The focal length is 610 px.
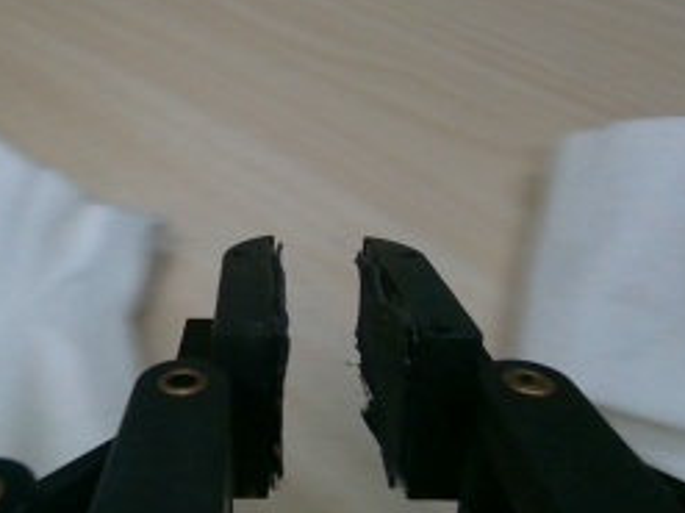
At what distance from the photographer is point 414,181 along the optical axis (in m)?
0.191

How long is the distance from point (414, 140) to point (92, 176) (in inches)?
4.11

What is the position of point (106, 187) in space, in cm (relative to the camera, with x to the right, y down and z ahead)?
(-7.4, -2.2, 18.2)

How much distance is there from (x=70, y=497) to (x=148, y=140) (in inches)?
5.93

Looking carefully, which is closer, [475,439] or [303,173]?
[475,439]

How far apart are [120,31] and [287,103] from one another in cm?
7.4

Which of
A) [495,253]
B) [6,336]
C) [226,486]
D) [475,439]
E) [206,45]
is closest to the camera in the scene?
[226,486]

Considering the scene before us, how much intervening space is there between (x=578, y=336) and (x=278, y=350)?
116 millimetres

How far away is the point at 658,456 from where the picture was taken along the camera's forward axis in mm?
158

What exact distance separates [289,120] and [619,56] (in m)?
0.123

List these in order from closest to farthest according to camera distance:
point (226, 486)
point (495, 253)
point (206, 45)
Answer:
point (226, 486), point (495, 253), point (206, 45)

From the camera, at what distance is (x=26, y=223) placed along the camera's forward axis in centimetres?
17.5

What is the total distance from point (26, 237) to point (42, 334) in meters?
0.034

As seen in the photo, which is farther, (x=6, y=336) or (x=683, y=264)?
(x=683, y=264)

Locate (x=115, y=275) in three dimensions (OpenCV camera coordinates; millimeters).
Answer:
(-66, 6, 168)

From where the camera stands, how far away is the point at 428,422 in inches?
3.02

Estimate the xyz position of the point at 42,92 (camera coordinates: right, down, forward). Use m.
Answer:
(-0.105, -0.058, 0.199)

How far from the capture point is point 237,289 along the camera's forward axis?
0.085m

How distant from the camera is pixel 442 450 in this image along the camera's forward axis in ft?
0.255

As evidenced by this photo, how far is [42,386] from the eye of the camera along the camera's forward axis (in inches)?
5.91

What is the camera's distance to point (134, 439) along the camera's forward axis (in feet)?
0.193

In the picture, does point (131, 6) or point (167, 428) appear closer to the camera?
point (167, 428)

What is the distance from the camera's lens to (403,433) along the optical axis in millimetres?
78
